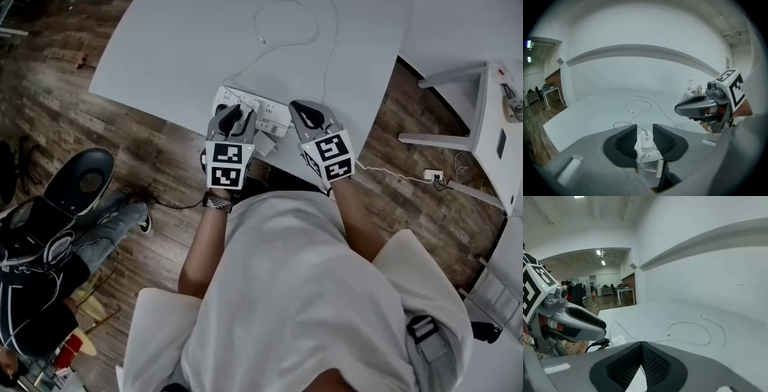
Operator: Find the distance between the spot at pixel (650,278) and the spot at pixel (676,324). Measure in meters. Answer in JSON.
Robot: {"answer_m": 2.01}
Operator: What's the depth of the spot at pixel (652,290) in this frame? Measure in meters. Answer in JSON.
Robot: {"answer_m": 2.25}
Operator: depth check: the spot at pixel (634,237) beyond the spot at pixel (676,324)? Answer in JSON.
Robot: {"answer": true}
